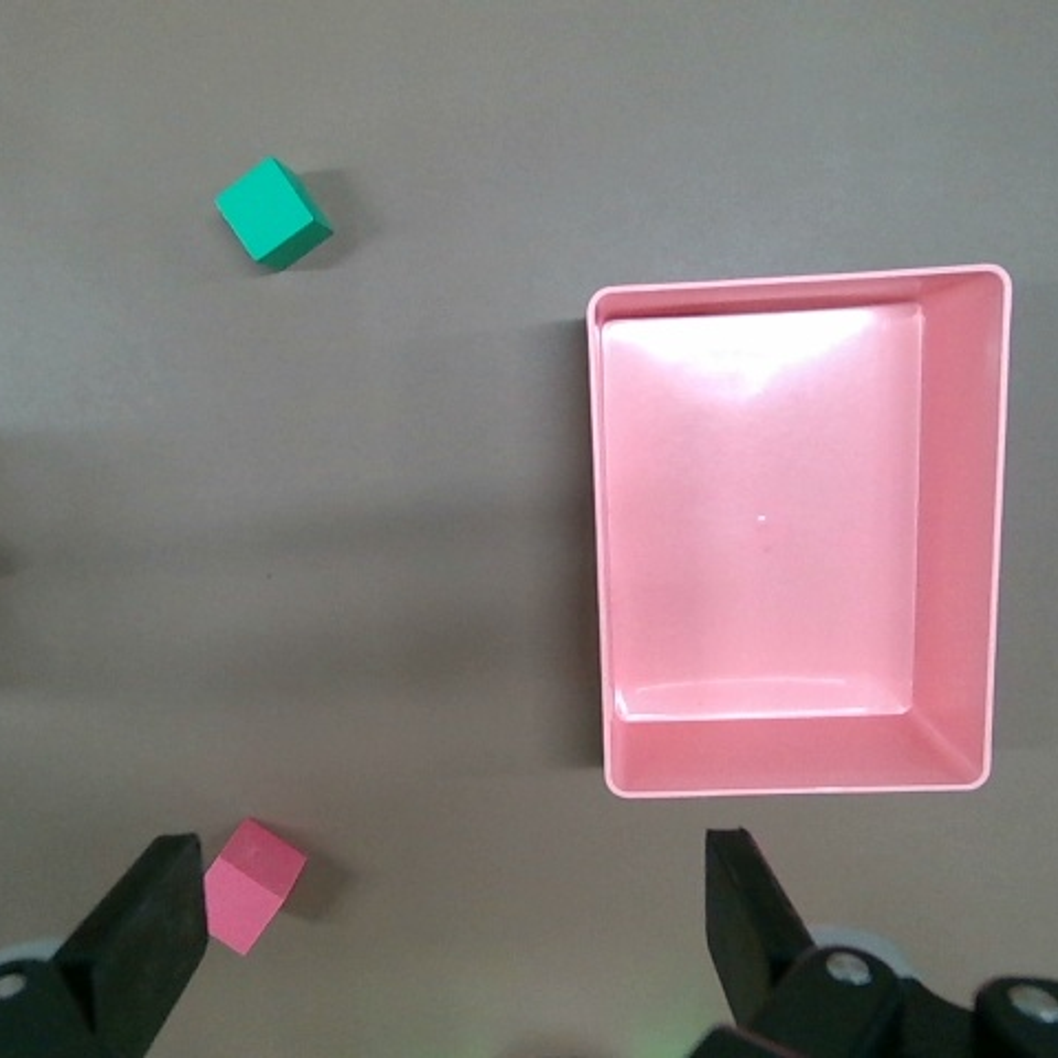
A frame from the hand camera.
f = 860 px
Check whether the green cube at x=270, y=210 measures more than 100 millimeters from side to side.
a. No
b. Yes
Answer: a. No
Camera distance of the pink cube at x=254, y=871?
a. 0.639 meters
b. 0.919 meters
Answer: a. 0.639 meters
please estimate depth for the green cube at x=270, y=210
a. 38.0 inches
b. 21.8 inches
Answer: b. 21.8 inches
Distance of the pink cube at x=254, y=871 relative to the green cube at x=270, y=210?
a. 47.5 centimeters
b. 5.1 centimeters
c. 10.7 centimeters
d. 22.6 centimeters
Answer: a. 47.5 centimeters
